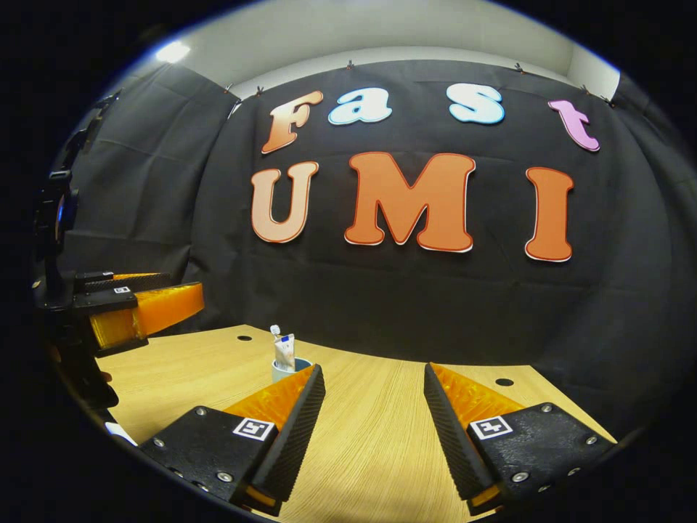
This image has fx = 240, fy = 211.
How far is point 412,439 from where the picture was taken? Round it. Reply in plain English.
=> 27 cm.
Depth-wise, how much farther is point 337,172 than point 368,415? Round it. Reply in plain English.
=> Around 35 cm, I think.
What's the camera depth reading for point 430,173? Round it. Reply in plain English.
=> It's about 60 cm away.
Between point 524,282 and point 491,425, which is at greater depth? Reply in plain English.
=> point 524,282
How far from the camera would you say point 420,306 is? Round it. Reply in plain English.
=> 62 cm.
